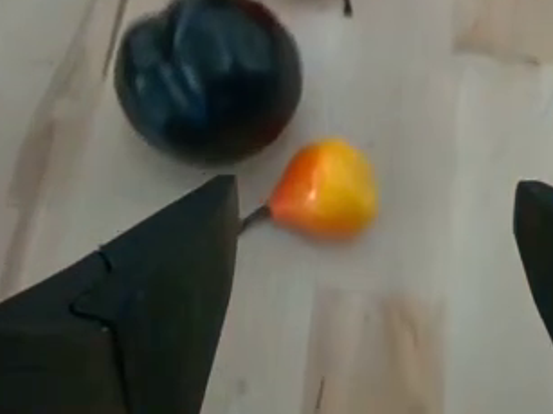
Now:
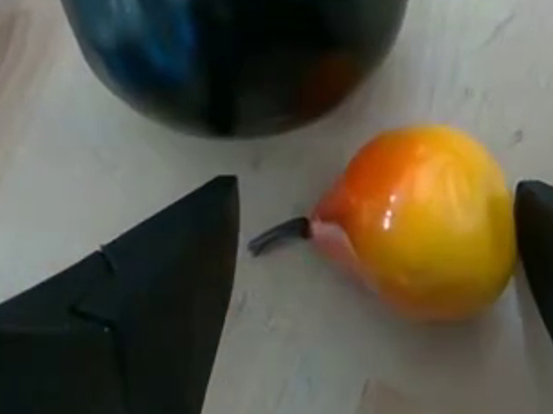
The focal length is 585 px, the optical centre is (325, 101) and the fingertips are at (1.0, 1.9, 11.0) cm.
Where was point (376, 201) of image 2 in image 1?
[305, 182]
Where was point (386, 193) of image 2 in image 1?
[310, 176]
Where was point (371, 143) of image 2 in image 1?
[297, 153]
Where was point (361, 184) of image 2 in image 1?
[295, 175]
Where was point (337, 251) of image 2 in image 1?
[287, 215]
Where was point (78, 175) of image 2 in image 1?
[120, 212]
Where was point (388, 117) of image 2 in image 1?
[302, 139]
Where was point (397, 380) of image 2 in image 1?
[328, 274]
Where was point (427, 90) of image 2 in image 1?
[319, 123]
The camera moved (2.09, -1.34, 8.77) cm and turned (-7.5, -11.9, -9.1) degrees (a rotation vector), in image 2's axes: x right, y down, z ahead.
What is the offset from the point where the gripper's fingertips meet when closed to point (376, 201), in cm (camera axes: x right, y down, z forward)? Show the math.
Same point in image 1: (305, 182)
Lens distortion: small
With the camera's turn undone = (305, 182) rotated by (7.5, 11.9, 9.1) degrees = (420, 111)
Parallax in y = 111 − 201 = -90 px
Pixels from centre = 111 − 101 = 10 px
Depth = (focal length × move down − pixels from centre × move ahead) / parallax = (585 × (-1.34) − 10 × 8.77) / (-90) = (-783.9 − 87.7) / (-90) = -871.6 / (-90) = 9.7 cm
Right of the camera = (x − centre x) × depth / focal length = (376 − 325) × 9.7 / 585 = 0.8 cm
Down from the camera = (y − centre y) × depth / focal length = (201 − 101) × 9.7 / 585 = 1.7 cm
Offset = (right, down, depth) − fingertips = (0.8, 1.7, 9.7) − (1.0, 1.9, 11.0) = (-0.2, -0.2, -1.3) cm
Would the fingertips close on that exact spot? yes
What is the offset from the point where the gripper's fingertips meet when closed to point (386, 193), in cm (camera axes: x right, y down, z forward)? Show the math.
Same point in image 1: (310, 176)
Lens distortion: small
With the camera's turn undone = (310, 176) rotated by (7.5, 11.9, 9.1) degrees = (426, 106)
Parallax in y = 106 − 193 = -87 px
Pixels from centre = 106 − 101 = 5 px
Depth = (focal length × move down − pixels from centre × move ahead) / parallax = (585 × (-1.34) − 5 × 8.77) / (-87) = (-783.9 − 43.85) / (-87) = -827.75 / (-87) = 9.5 cm
Right of the camera = (x − centre x) × depth / focal length = (386 − 325) × 9.5 / 585 = 1.0 cm
Down from the camera = (y − centre y) × depth / focal length = (193 − 101) × 9.5 / 585 = 1.5 cm
Offset = (right, down, depth) − fingertips = (1.0, 1.5, 9.5) − (1.0, 1.9, 11.0) = (0.0, -0.4, -1.5) cm
Would the fingertips close on that exact spot? yes
